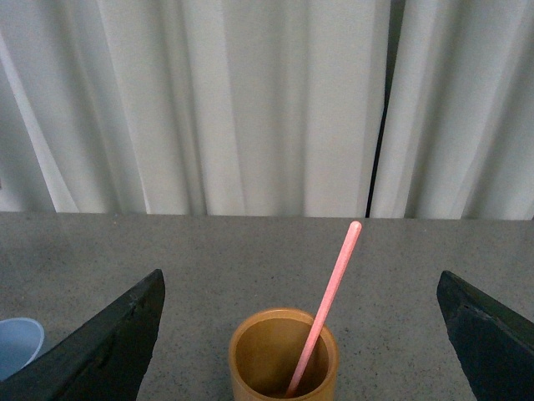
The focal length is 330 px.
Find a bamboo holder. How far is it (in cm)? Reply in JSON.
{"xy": [284, 355], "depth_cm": 30.0}
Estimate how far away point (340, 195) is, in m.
0.637
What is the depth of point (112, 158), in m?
0.664
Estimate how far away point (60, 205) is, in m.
0.686
